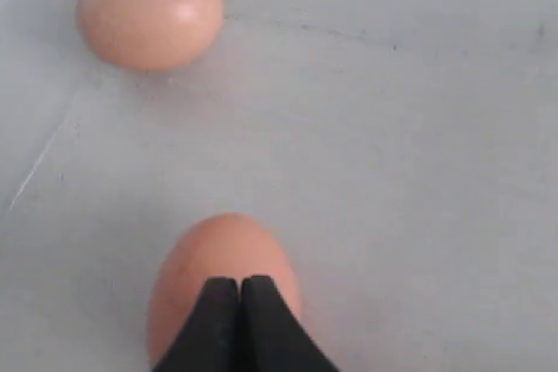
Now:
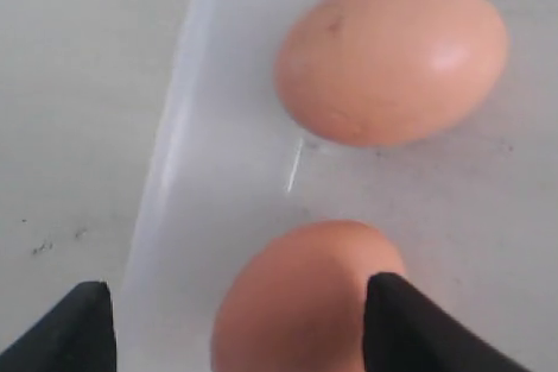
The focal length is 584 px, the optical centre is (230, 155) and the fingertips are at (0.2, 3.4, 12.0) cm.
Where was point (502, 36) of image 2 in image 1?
[218, 8]
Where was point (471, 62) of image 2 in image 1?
[194, 17]
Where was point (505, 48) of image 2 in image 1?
[219, 17]
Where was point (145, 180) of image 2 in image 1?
out of view
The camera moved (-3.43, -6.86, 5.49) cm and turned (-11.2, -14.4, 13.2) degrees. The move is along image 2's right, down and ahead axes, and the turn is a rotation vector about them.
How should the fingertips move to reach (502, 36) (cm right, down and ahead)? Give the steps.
In image 1: (218, 8)
Lens distortion: small
With the camera's turn undone = (218, 8) rotated by (11.2, 14.4, -13.2) degrees = (320, -136)
Disparity in x = 320 − 502 = -182 px
Pixels from centre = 320 − 230 = 90 px
Depth = (focal length × move right − pixels from centre × move ahead) / disparity = (584 × (-3.43) − 90 × 5.49) / (-182) = (-2003.12 − 494.1) / (-182) = -2497.22 / (-182) = 13.7 cm
Right of the camera = (x − centre x) × depth / focal length = (502 − 230) × 13.7 / 584 = 6.4 cm
Down from the camera = (y − centre y) × depth / focal length = (36 − 155) × 13.7 / 584 = -2.8 cm
From the fingertips = (right, down, depth) − fingertips = (6.4, -2.8, 13.7) − (0.2, 3.4, 12.0) = (6.2, -6.2, 1.7) cm
Between the fingers? no
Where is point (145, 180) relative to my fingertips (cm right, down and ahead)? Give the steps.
In image 1: out of view, so can't triangulate
Depth ≈ 22.9 cm
Right of the camera = (x − centre x) × depth / focal length = (145 − 230) × 22.9 / 584 = -3.3 cm
Down from the camera = (y − centre y) × depth / focal length = (180 − 155) × 22.9 / 584 = 1.0 cm
From the fingertips = (right, down, depth) − fingertips = (-3.3, 1.0, 22.9) − (0.2, 3.4, 12.0) = (-3.5, -2.4, 10.9) cm
Between the fingers? no
